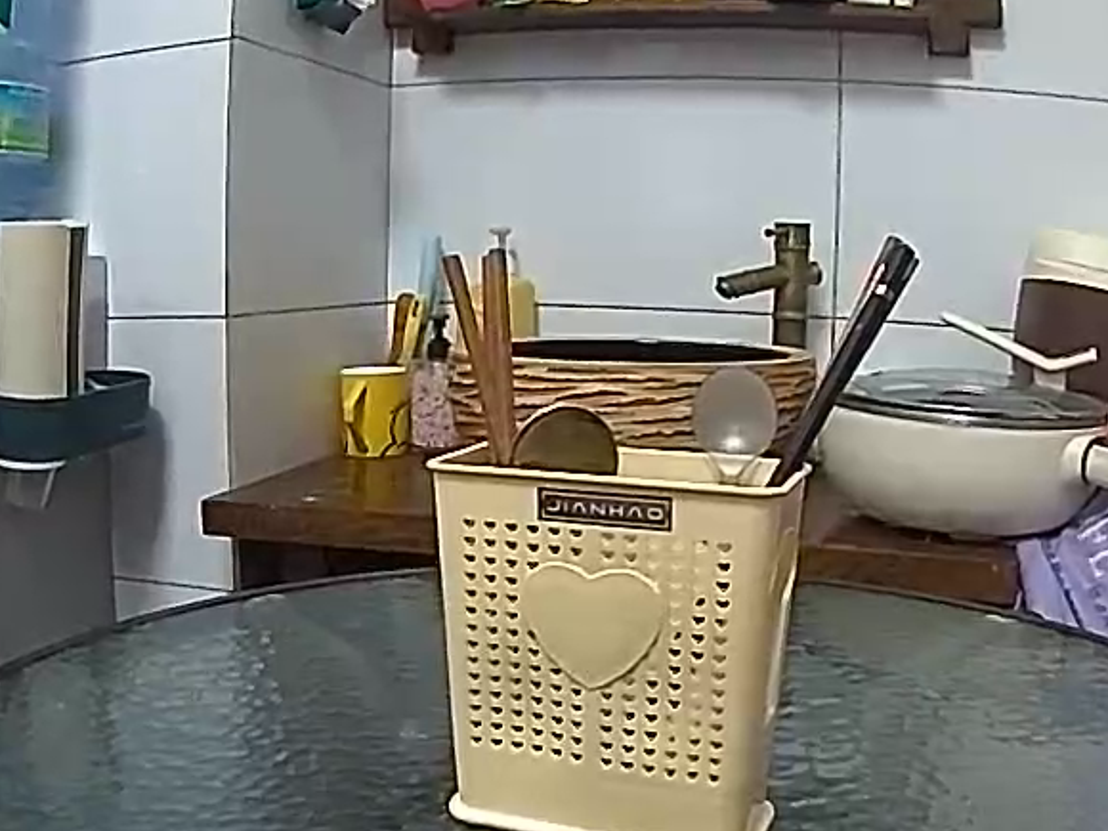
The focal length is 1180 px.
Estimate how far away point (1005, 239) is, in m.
1.350
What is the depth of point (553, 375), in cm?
108.5
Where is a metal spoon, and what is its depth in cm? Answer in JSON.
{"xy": [738, 409], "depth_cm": 48.4}
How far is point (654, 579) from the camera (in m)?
0.445
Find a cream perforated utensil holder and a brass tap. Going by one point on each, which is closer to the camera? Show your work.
Cream perforated utensil holder: pixel (610, 608), depth ≈ 45.4 cm
Brass tap: pixel (789, 272), depth ≈ 133.9 cm
Depths: 45.4 < 133.9
Answer: cream perforated utensil holder
